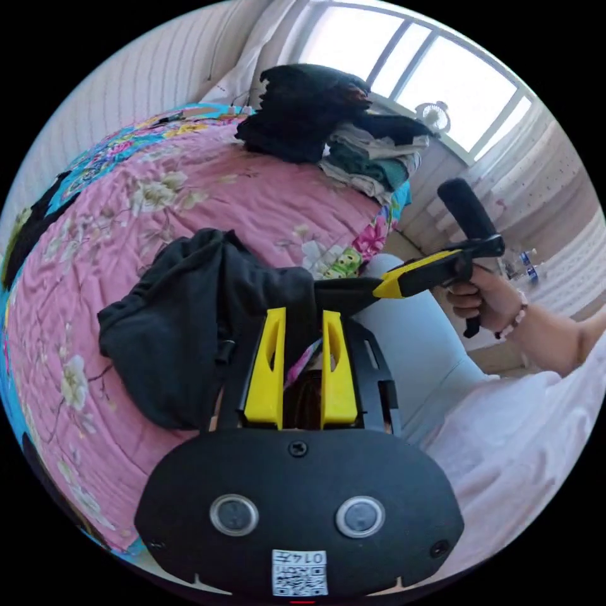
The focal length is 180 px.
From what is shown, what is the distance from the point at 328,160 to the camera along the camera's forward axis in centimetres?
45.1

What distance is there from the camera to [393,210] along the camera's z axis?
52.3 centimetres

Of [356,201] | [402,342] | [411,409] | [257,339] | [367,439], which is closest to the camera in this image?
[367,439]

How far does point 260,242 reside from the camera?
11.11 inches

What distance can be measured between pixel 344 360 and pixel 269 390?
0.038m

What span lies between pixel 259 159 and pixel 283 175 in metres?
0.124

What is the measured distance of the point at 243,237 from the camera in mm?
277

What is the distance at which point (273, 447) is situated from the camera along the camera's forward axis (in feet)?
0.148

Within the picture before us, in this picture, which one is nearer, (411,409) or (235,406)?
(235,406)

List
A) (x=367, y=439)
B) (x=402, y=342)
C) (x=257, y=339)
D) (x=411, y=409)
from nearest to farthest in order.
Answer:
(x=367, y=439) < (x=257, y=339) < (x=411, y=409) < (x=402, y=342)

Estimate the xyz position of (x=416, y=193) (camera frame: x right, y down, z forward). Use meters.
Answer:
(0.892, -0.925, 1.085)

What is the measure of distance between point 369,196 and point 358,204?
59 millimetres

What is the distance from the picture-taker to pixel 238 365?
0.257 ft

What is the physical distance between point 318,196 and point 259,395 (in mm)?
442

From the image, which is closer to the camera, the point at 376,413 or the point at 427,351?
the point at 376,413

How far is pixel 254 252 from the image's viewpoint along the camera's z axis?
27.3 centimetres

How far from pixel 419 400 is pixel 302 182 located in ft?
1.710

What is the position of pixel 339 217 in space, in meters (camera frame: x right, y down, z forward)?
(0.077, -0.208, 0.371)

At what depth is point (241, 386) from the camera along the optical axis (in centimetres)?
6.9

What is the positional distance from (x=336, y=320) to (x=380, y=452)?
0.250ft

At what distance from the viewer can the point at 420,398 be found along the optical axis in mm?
197

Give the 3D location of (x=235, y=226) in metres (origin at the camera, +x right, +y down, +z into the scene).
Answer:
(-0.125, -0.144, 0.280)

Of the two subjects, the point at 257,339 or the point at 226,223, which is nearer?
the point at 257,339
